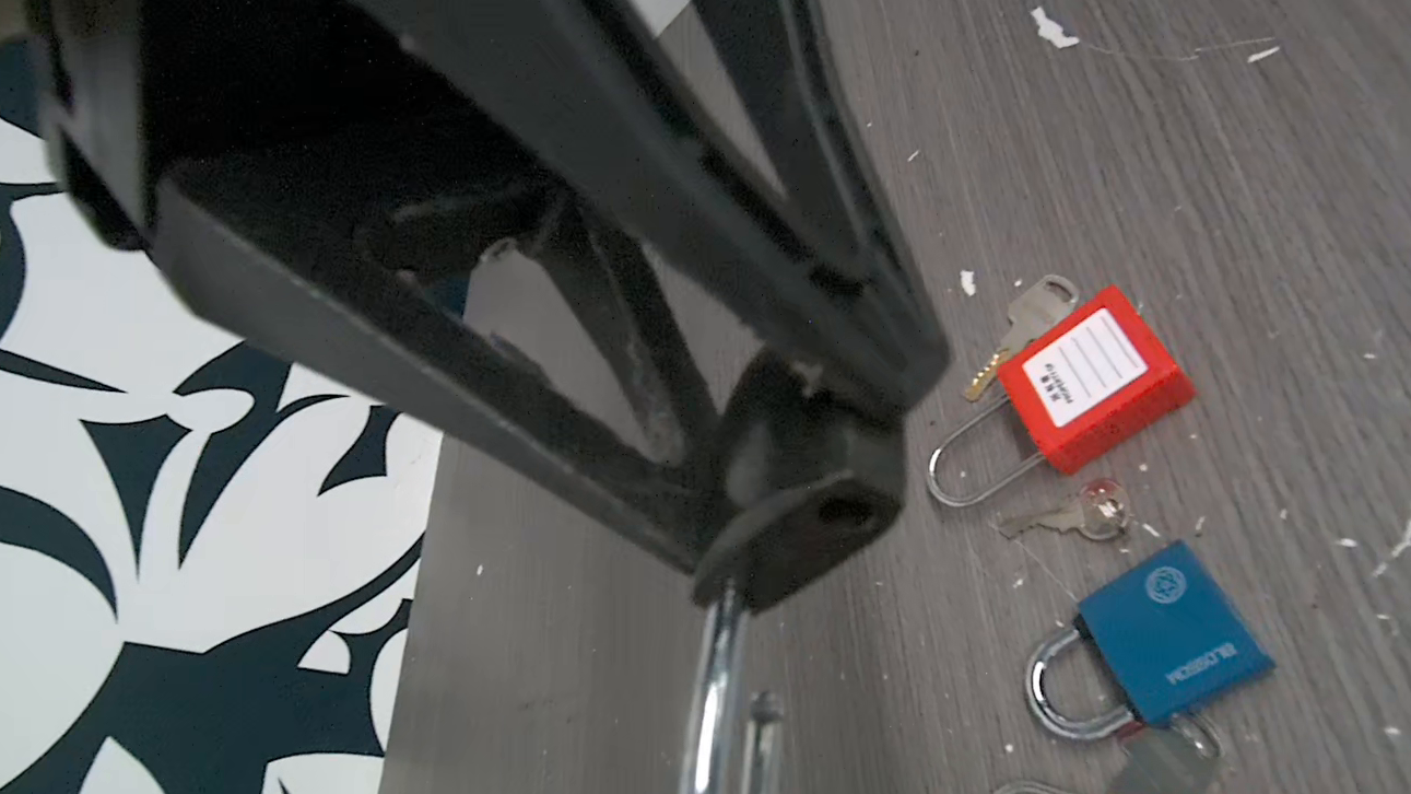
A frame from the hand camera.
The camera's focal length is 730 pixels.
If the robot shifts sideways to the camera's right, does it go toward or away from the red lock located at x=1097, y=378?
Toward
Which vertical rule-of-thirds line is the blue padlock located at x=1163, y=629 farther from: right or left?
Left
